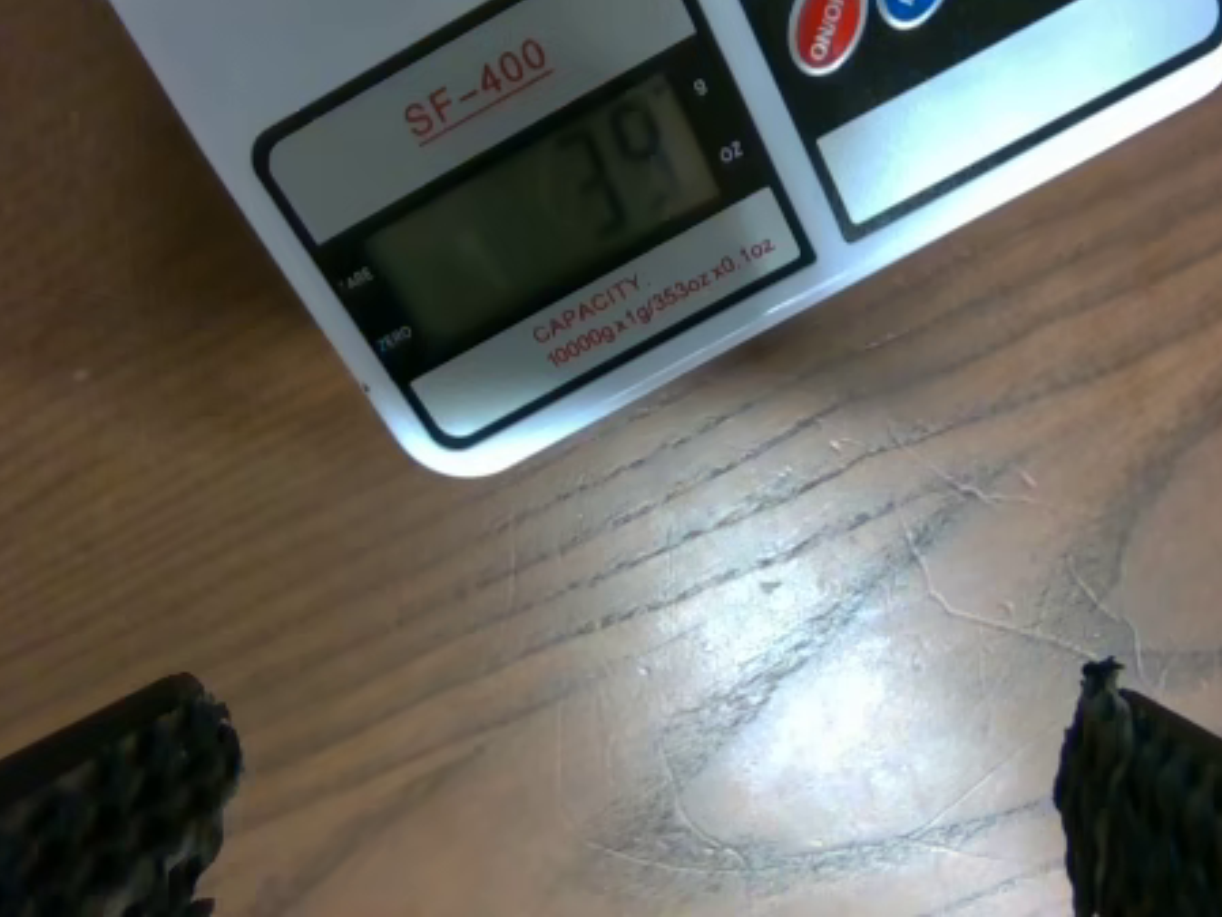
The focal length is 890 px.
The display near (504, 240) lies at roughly 13.6 cm from the camera.
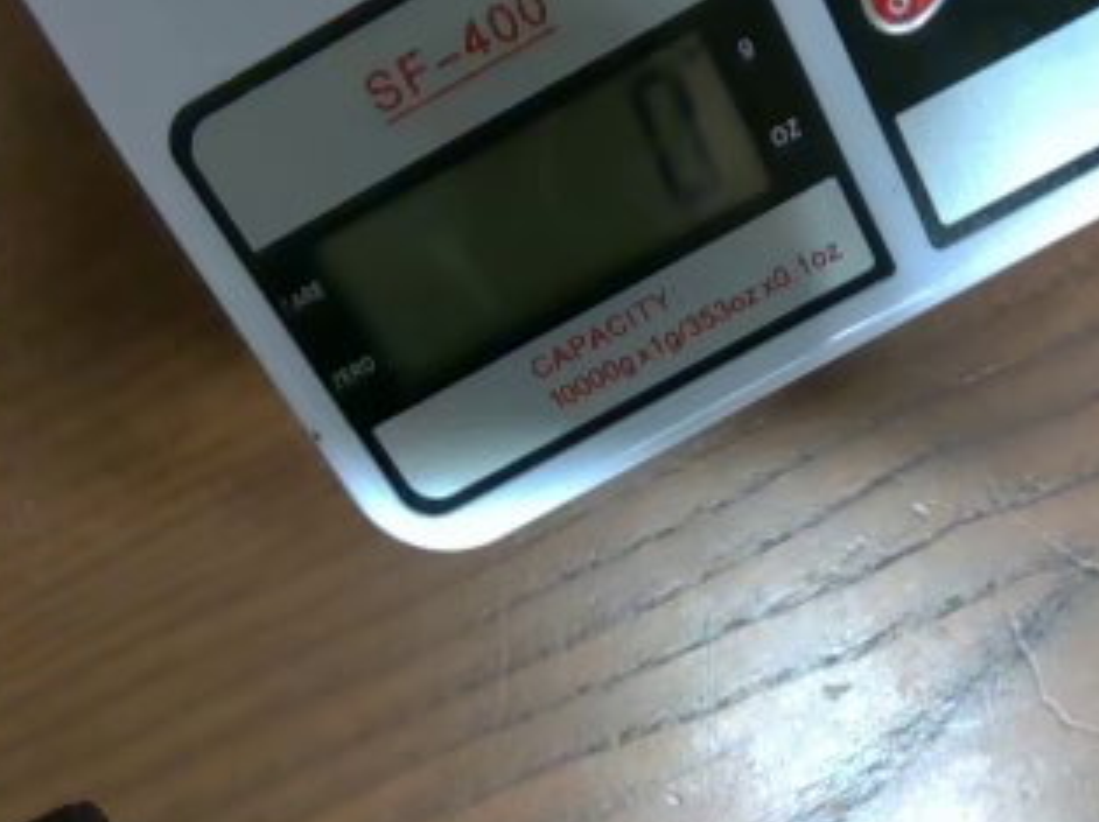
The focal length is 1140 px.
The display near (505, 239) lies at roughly 13.5 cm from the camera.
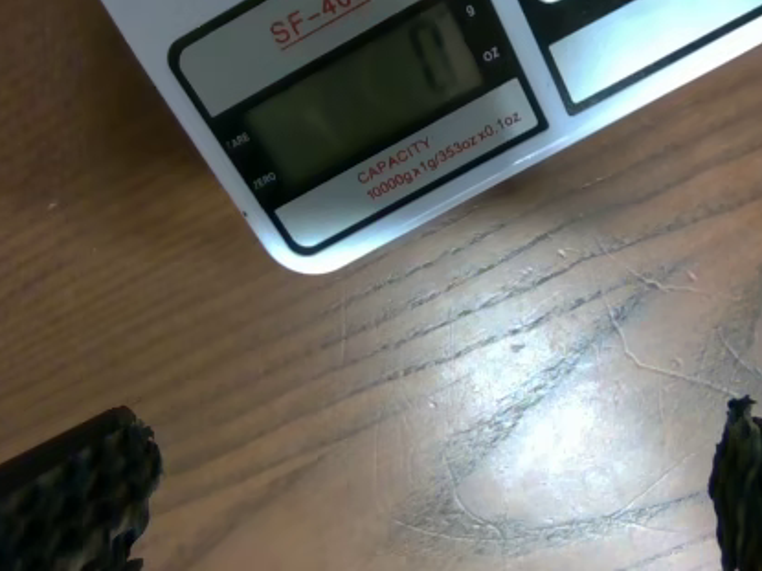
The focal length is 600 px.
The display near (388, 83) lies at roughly 13.4 cm from the camera.
